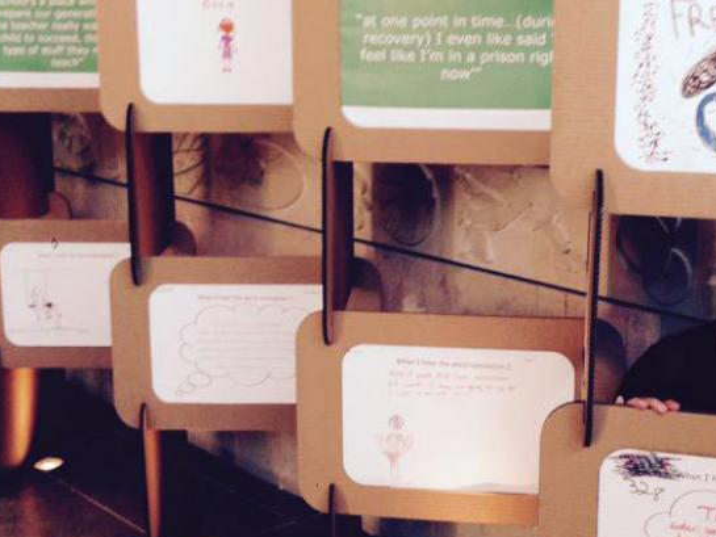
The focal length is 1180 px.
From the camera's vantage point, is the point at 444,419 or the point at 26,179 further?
the point at 26,179

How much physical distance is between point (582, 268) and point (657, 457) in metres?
0.71

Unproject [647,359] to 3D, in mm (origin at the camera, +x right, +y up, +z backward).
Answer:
(447, -140, -1810)

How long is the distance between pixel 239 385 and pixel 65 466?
105 centimetres

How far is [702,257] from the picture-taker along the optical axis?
6.36 feet

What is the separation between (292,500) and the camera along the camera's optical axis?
2940 mm

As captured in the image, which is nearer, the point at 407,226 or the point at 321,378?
the point at 321,378

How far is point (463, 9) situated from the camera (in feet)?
5.78

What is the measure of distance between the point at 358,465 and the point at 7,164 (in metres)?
1.39

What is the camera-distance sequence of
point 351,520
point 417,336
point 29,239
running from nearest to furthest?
point 417,336 < point 351,520 < point 29,239

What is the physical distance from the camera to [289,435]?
295 cm

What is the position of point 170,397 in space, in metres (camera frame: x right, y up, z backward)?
(-0.37, -0.25, -2.33)

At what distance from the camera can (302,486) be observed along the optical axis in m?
2.00

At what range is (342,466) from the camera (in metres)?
1.96

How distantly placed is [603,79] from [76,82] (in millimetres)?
1588

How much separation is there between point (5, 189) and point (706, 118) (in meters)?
2.00

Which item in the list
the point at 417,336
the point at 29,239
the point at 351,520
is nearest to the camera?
the point at 417,336

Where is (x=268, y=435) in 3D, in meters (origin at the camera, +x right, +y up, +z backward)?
(-0.23, -0.43, -3.01)

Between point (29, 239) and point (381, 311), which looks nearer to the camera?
point (381, 311)

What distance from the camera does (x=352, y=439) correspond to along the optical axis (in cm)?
195

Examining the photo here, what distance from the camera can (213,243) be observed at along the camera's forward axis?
3.04m

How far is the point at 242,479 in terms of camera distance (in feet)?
10.1

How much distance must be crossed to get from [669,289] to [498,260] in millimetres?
400
